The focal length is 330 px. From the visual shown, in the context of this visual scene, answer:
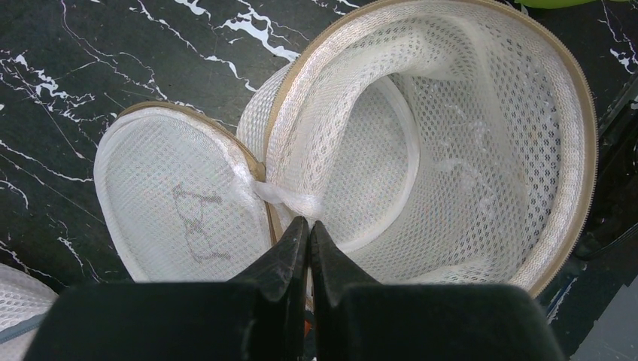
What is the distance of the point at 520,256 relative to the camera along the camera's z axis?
0.549 ft

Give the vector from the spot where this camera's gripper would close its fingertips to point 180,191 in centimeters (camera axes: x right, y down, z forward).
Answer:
(-8.1, -1.4, 5.4)

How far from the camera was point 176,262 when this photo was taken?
21.7cm

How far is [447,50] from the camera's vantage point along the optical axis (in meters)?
0.170

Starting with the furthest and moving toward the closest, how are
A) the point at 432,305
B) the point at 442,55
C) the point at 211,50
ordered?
1. the point at 211,50
2. the point at 442,55
3. the point at 432,305

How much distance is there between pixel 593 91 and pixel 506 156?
23.3 centimetres

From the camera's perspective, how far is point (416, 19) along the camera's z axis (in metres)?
0.156

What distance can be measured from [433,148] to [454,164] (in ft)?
0.082

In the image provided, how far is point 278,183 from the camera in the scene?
5.95 inches

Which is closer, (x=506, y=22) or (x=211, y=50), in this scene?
(x=506, y=22)

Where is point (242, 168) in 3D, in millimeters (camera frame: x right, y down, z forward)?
(-36, -8, 164)

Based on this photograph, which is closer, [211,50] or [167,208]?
[167,208]

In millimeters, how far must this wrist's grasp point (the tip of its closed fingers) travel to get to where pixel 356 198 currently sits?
130

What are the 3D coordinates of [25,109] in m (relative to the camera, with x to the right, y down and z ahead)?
(-0.210, -0.054, 0.234)

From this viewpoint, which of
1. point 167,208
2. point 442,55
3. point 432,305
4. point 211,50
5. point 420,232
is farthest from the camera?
point 211,50

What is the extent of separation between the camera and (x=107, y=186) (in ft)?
0.737

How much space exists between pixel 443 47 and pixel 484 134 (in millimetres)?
57

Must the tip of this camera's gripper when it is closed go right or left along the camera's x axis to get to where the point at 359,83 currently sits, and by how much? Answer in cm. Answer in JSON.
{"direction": "right", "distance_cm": 2.3}

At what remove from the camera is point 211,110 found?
257 mm

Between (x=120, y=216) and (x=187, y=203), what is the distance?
2.50 inches

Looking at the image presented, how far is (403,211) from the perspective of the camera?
0.873ft

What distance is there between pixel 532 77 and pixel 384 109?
0.116 m

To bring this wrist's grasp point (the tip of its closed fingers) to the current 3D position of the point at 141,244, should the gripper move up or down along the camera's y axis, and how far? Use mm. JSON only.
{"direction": "down", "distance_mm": 24}

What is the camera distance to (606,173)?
320 millimetres

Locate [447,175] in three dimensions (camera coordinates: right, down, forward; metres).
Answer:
(0.093, -0.005, 0.225)

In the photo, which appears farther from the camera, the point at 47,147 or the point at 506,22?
the point at 47,147

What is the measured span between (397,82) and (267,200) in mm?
148
